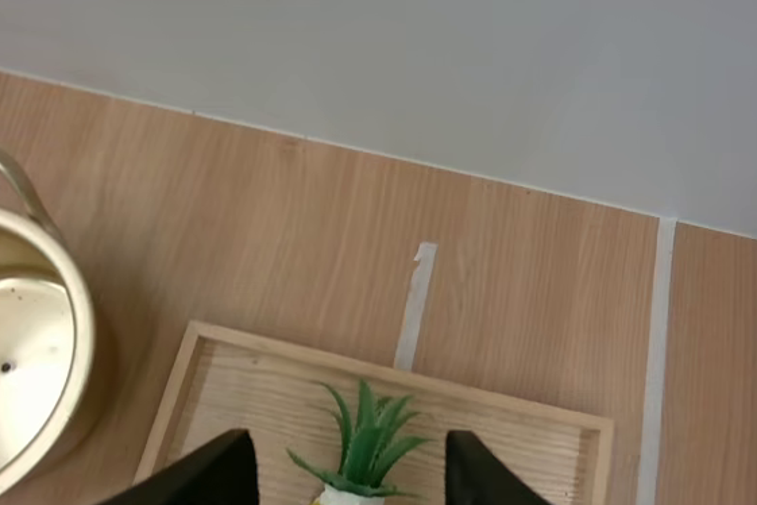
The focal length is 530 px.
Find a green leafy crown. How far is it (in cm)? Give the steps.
Position in the image: (371, 448)
Edges: (338, 489), (377, 400)
Size in pixels = √((377 - 338)² + (489 - 400)²) = 97 px
Real size ≈ 4.8 cm
Distance = focal length · real size / size in pixels = 530 · 4.8 / 97 = 26.2 cm
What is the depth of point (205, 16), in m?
0.270
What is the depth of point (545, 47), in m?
0.240
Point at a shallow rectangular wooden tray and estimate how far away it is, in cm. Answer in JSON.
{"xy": [234, 378], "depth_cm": 32.0}
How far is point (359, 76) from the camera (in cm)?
29.2
